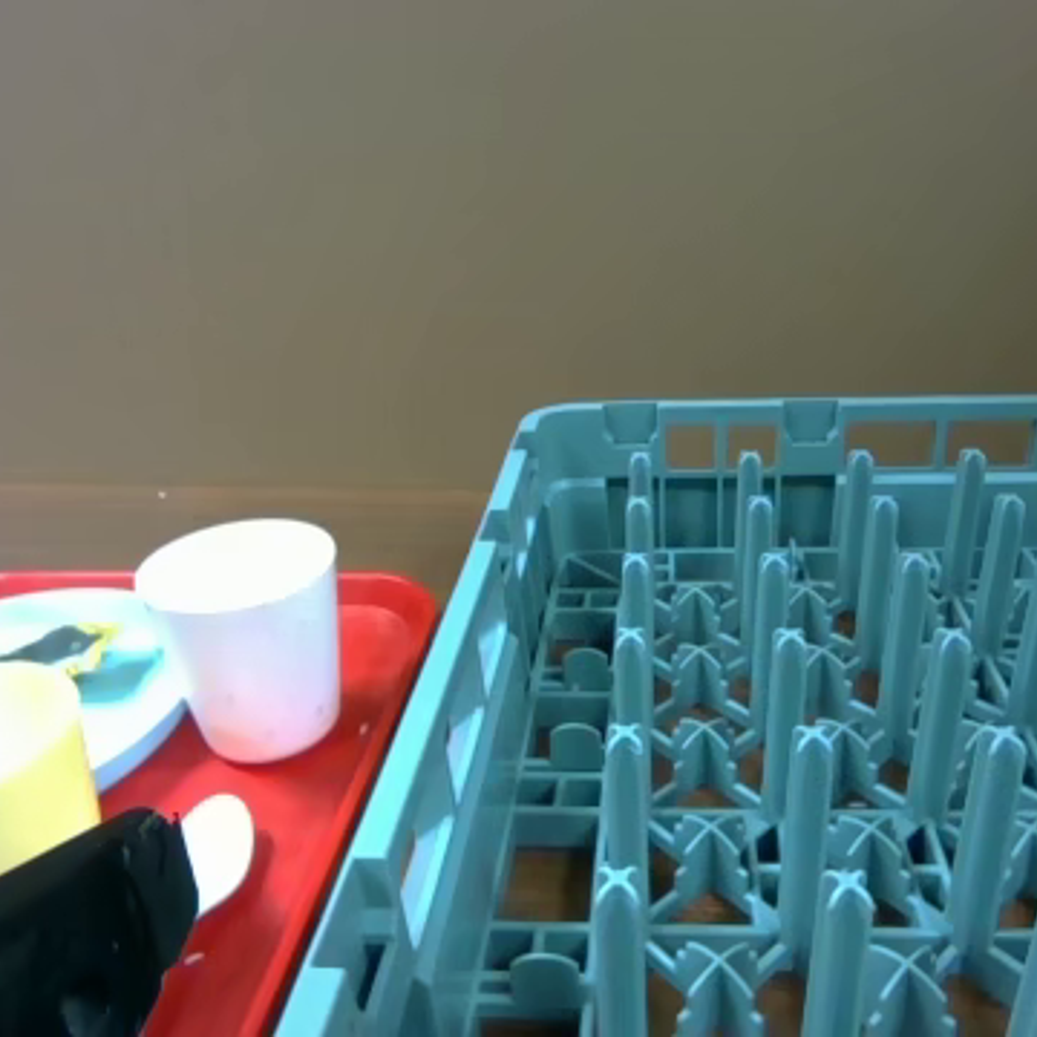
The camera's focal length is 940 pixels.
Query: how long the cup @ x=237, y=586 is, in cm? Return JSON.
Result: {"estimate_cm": 9.8}
